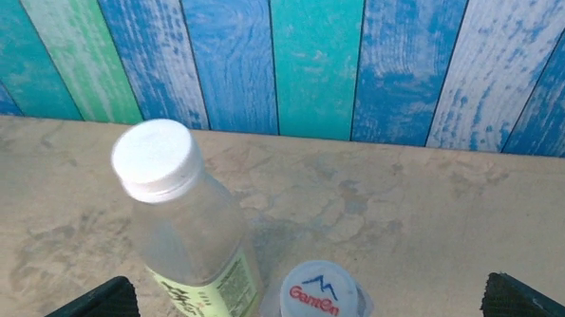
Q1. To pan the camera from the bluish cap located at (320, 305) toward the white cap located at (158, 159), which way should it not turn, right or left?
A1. Right.

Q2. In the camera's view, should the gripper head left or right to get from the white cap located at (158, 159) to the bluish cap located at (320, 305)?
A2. Right.

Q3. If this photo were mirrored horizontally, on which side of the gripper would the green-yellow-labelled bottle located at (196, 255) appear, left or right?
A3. Right.

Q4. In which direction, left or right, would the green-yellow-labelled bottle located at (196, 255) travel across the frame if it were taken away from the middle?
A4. Left.

